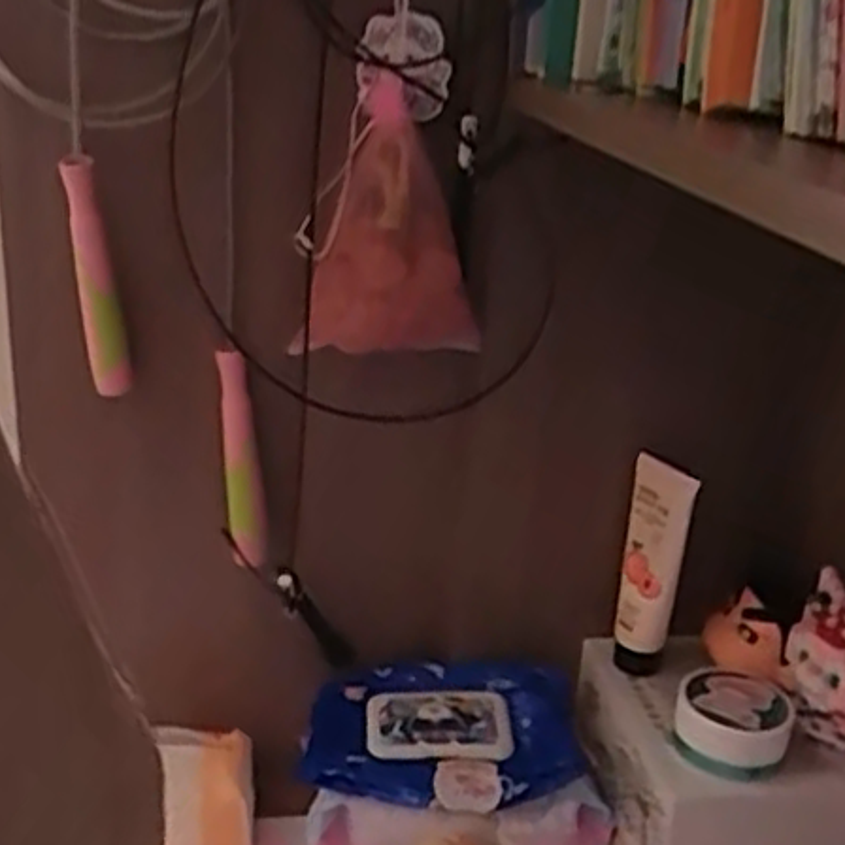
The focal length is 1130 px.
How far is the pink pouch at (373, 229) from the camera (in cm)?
68.4
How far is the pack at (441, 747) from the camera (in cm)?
77.4
